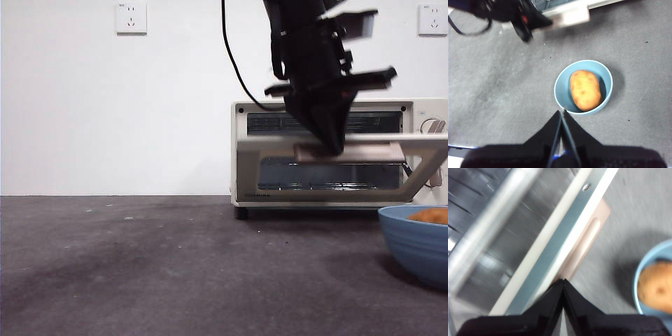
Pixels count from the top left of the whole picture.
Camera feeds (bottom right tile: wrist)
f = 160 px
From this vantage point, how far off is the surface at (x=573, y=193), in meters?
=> 0.12 m
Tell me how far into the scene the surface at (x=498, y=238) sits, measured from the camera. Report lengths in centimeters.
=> 26 cm
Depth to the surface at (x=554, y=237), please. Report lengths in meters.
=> 0.12 m
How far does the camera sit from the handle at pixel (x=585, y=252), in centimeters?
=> 14 cm
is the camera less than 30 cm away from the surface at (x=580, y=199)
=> yes
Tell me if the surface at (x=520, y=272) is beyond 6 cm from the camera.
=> yes
